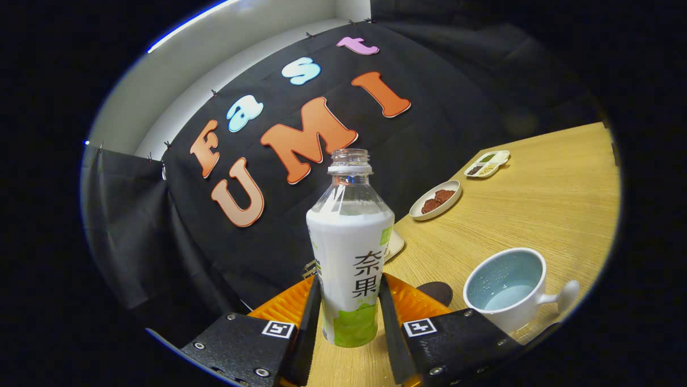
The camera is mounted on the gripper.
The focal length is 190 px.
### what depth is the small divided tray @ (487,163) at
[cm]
approximately 46.6 cm

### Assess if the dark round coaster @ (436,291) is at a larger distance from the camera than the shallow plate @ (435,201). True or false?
false

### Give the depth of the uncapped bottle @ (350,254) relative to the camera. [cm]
approximately 9.7 cm

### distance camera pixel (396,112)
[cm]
approximately 71.2 cm

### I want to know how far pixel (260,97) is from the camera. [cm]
approximately 79.0 cm

